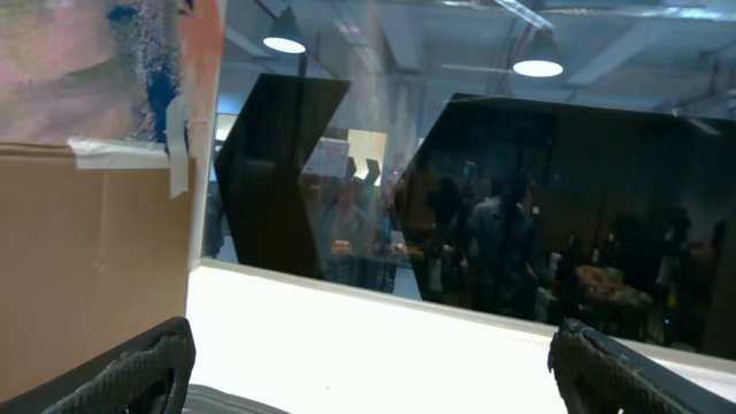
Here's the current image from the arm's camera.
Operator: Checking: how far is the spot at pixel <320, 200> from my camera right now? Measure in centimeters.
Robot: Roughly 81.1 cm from the viewpoint.
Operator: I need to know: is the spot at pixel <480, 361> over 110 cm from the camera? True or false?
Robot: False
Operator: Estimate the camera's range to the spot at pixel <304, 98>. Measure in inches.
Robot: I'd estimate 31.9 in.
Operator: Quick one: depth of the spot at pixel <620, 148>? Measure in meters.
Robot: Estimated at 0.707 m.
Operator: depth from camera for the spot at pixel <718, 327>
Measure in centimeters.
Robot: 68.9 cm or so.
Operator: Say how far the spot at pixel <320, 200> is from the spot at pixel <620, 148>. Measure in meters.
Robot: Just about 0.603 m.
